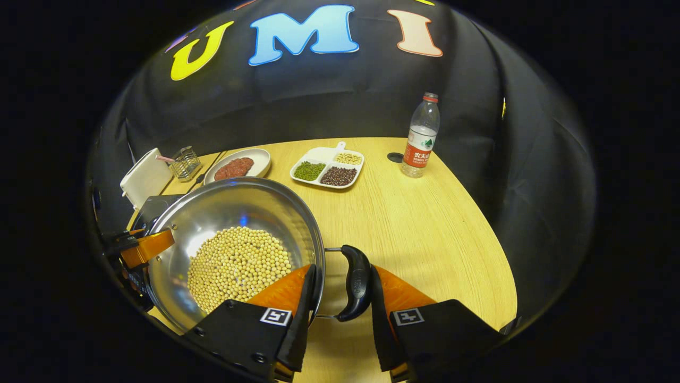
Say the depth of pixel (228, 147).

approx. 22.2in

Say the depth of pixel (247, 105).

approx. 17.9in

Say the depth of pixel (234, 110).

approx. 18.0in

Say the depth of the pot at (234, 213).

approx. 9.0in

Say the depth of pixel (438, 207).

approx. 12.5in

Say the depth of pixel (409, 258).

approx. 9.4in

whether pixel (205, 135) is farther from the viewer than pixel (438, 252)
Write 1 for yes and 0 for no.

1

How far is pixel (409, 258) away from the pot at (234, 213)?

approx. 11.3in

